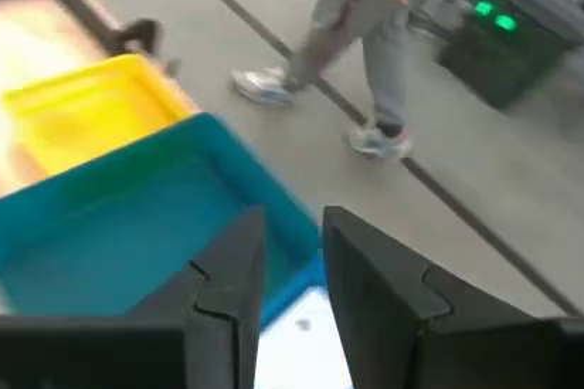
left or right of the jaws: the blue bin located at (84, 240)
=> left
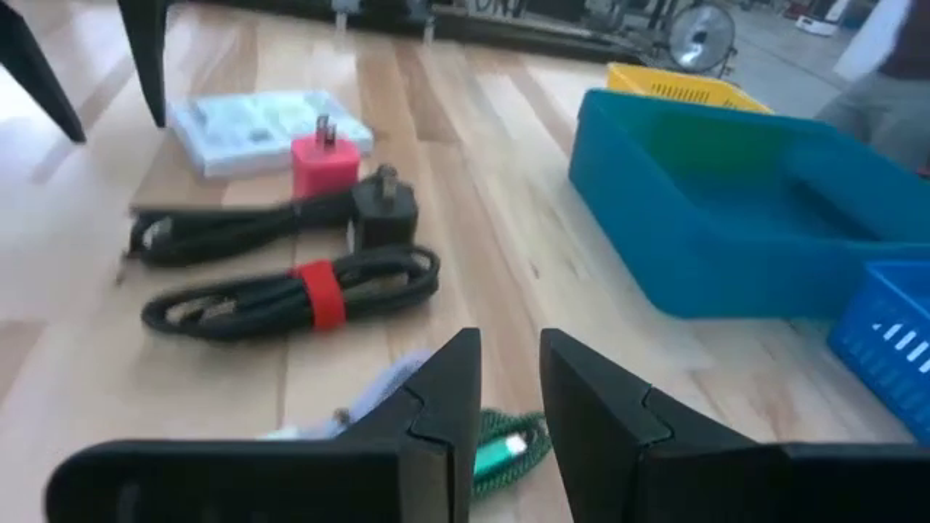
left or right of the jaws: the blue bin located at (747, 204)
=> right
